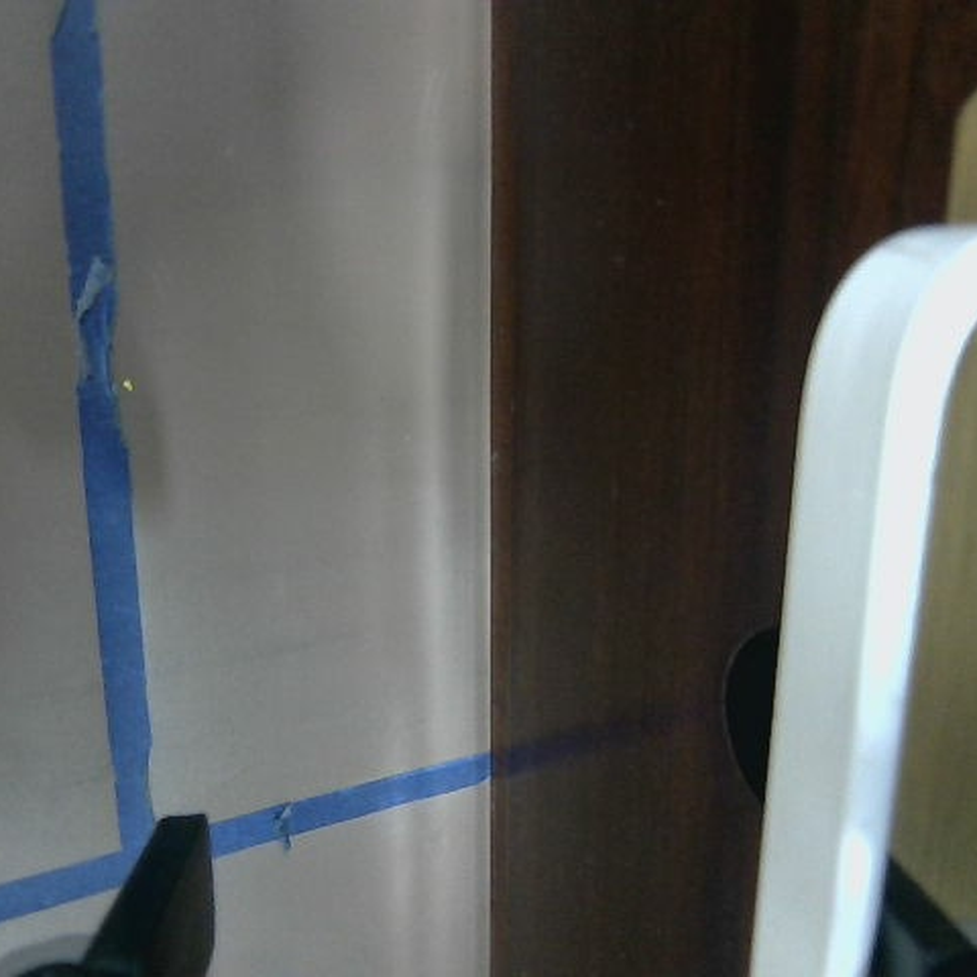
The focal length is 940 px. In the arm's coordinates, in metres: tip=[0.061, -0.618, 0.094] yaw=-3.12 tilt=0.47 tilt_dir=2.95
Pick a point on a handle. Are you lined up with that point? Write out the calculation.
Handle: at (864, 613)
Going straight down, the gripper lands at: (302, 646)
Offset right in the picture ≈ 0.021 m
Offset up in the picture ≈ 0.051 m
Picture right, in the arm's axes = (cos(yaw), sin(yaw)) = (cos(-3.12), sin(-3.12)) = (-1.000, -0.022)
Picture up, in the arm's axes = (-sin(yaw), cos(yaw)) = (0.022, -1.000)
Move = offset right × picture right + offset up × picture up = 0.021 × (-1.000, -0.022) + 0.051 × (0.022, -1.000) = (-0.020, -0.051) m
Goal = tip + move = (0.061, -0.618) + (-0.020, -0.051) = (0.041, -0.669) m
Distance to move = √((-0.020)² + (-0.051)²) = 0.055 m
Lined up (within 0.02 m)? 0.055 ≥ 0.02, so no
